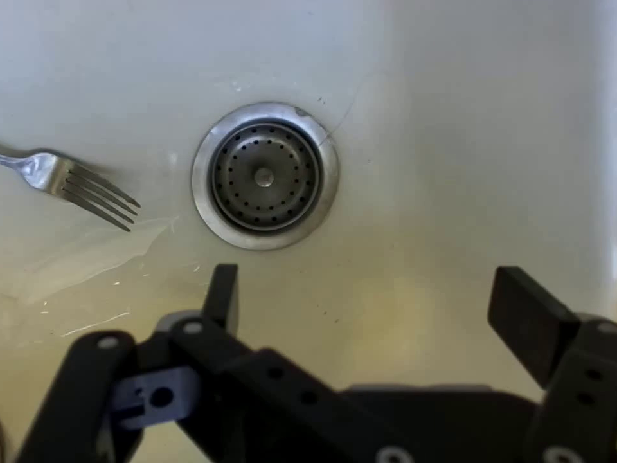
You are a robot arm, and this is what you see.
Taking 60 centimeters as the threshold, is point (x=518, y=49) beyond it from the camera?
No.
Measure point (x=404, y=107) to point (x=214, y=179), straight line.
15.0 centimeters.
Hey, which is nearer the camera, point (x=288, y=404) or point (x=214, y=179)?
Point (x=288, y=404).
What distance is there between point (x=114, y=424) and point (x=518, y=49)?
36.6 centimeters.
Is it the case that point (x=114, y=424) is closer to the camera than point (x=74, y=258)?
Yes.
